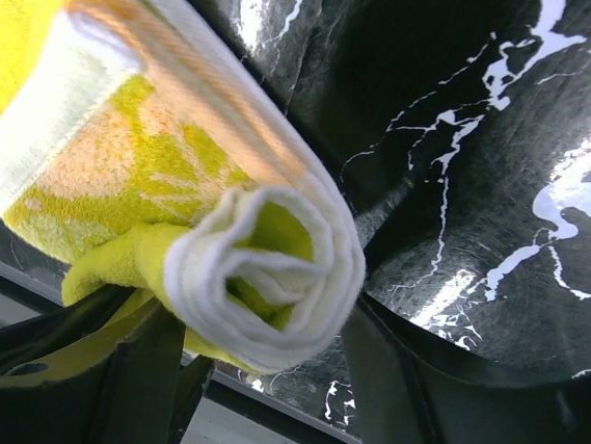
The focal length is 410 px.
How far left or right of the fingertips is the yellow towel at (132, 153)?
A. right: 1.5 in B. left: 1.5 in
B
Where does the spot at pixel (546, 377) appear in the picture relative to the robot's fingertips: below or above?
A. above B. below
B
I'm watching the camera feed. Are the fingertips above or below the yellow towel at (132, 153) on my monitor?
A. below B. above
A
